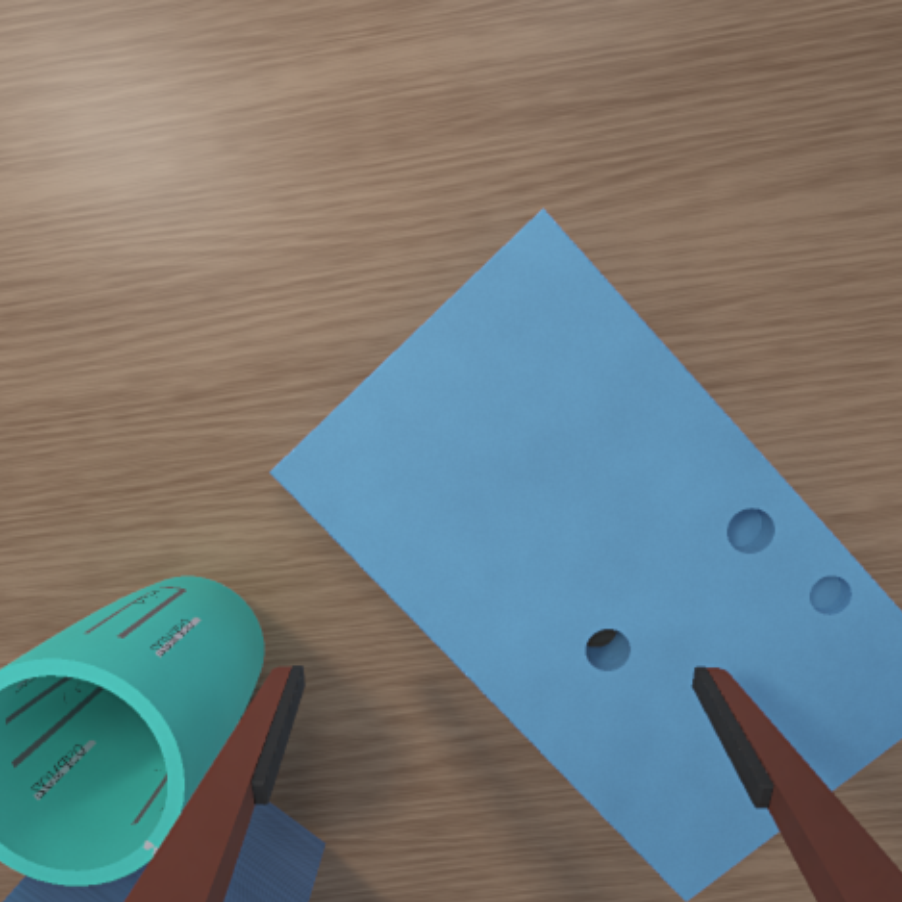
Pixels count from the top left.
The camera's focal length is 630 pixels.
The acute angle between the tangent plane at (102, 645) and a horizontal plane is 90 deg.
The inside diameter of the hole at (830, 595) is 1 cm.
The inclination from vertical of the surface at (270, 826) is 0 deg.
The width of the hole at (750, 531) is 1 cm.
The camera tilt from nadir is 7 deg.
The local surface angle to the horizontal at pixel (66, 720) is 88 deg.
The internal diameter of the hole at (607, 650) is 1 cm.
